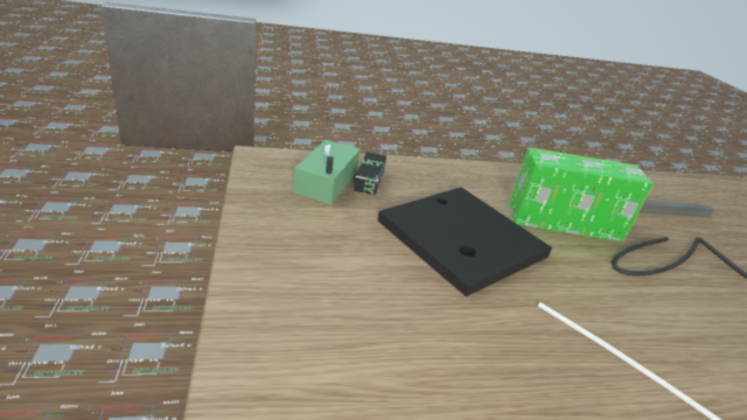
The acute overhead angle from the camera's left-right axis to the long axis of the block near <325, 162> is 72°.
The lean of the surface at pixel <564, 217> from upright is 0°.
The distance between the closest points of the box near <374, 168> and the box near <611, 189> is 17.8 centimeters.
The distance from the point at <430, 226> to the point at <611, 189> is 22.7 centimeters.
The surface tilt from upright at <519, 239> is 90°.
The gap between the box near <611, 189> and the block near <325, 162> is 21.4 centimeters.
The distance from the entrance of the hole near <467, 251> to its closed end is 1.0 centimeters.
